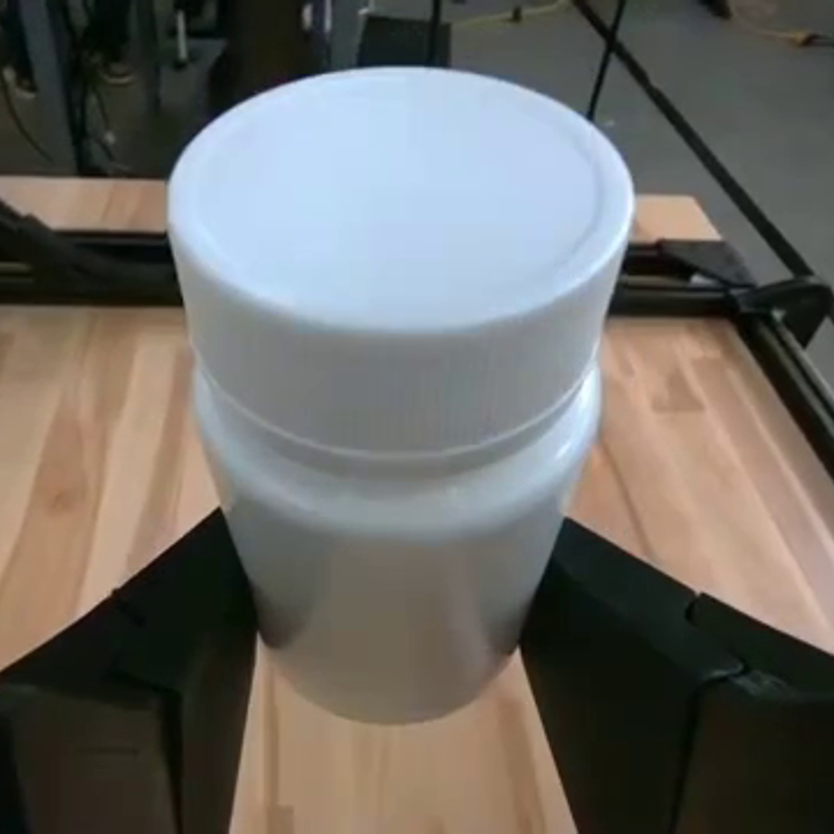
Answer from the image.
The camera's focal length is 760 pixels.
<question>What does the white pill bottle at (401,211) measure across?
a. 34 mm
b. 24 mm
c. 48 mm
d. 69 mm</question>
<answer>a</answer>
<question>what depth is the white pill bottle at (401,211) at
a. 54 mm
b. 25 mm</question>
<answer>a</answer>
